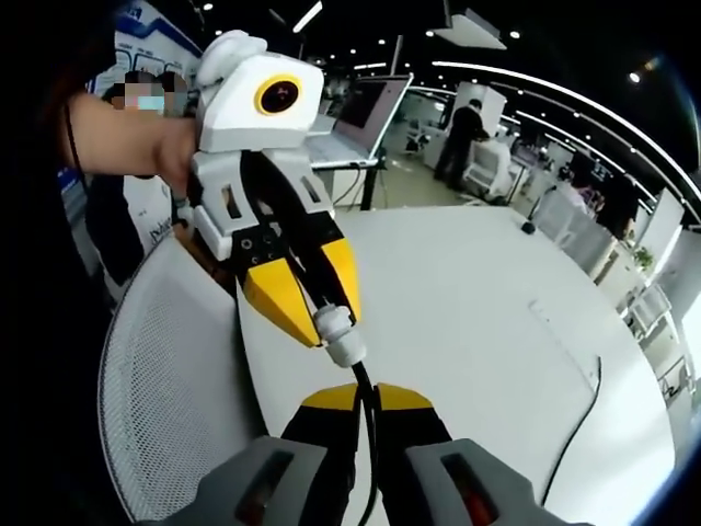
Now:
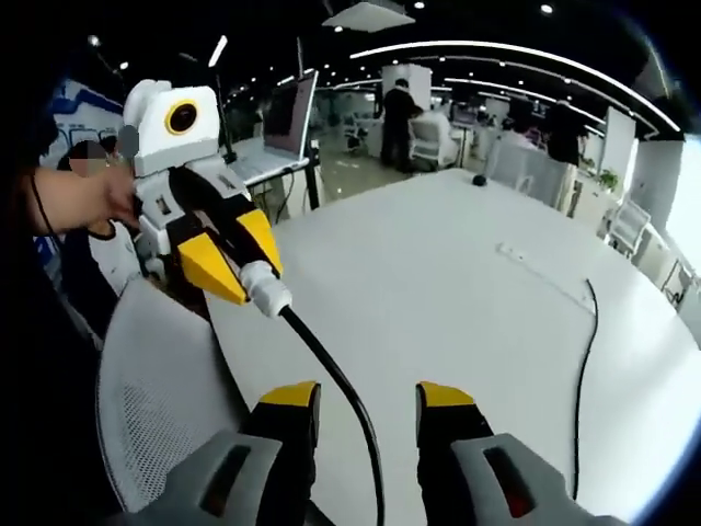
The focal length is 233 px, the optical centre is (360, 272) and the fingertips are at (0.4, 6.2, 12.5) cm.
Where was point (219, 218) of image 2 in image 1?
[299, 240]
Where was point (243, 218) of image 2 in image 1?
[329, 248]
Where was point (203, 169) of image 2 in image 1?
[284, 163]
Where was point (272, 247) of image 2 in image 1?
[353, 289]
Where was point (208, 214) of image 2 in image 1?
[284, 228]
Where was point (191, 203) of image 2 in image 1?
[264, 203]
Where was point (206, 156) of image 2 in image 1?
[290, 147]
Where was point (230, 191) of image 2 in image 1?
[315, 204]
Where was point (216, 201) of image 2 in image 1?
[297, 213]
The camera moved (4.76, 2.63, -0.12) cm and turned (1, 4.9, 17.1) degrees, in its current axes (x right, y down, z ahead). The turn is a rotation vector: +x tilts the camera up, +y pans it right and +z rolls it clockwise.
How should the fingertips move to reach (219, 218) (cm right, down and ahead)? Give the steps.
In image 1: (299, 240)
Lens distortion: too large to triangulate
Depth by eye ≈ 13.4 cm
Right of the camera ≈ -9.5 cm
Down from the camera ≈ -3.6 cm
Offset = (right, down, depth) - fingertips = (-9.5, -3.6, 13.4) - (0.4, 6.2, 12.5) = (-9.9, -9.8, 0.9) cm
Would closing now pinch that exact spot? no
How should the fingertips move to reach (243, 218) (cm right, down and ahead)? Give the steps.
In image 1: (329, 248)
Lens distortion: too large to triangulate
Depth by eye ≈ 13.3 cm
Right of the camera ≈ -7.5 cm
Down from the camera ≈ -3.4 cm
Offset = (right, down, depth) - fingertips = (-7.5, -3.4, 13.3) - (0.4, 6.2, 12.5) = (-7.9, -9.6, 0.8) cm
Would closing now pinch that exact spot? no
